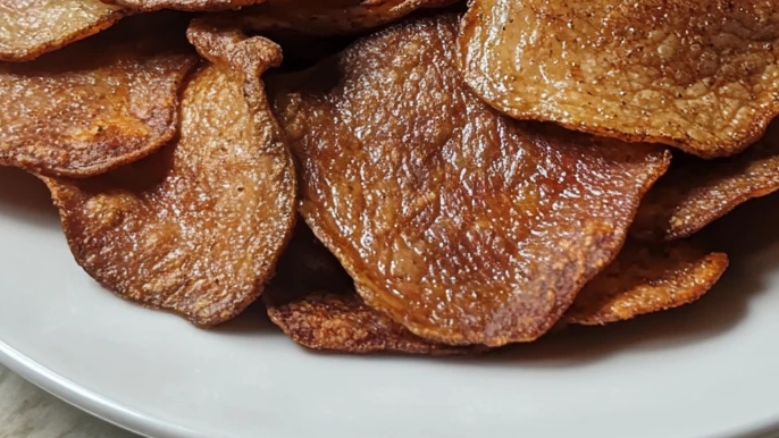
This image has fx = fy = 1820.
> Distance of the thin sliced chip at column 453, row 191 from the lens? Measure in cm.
33.0 cm or so.
